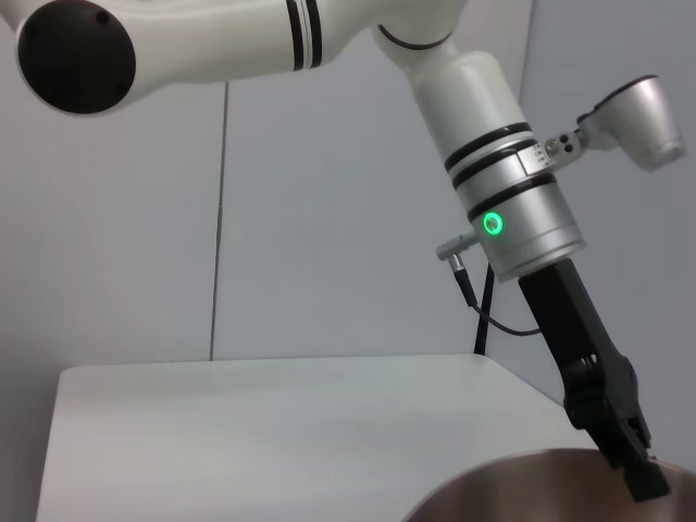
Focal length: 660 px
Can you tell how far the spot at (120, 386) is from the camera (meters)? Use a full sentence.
Measured from the camera, the spot at (120, 386) is 0.758 m away.
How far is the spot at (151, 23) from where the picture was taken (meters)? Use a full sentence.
Along the camera's viewing axis, the spot at (151, 23) is 0.357 m out.
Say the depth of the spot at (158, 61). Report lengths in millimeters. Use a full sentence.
The camera is separated from the spot at (158, 61) by 363 mm.
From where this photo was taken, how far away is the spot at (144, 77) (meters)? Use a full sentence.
Seen from the camera, the spot at (144, 77) lies at a depth of 0.364 m.
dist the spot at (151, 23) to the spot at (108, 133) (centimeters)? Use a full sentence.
The spot at (151, 23) and the spot at (108, 133) sit about 42.9 cm from each other.
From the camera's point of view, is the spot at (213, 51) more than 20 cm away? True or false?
True.
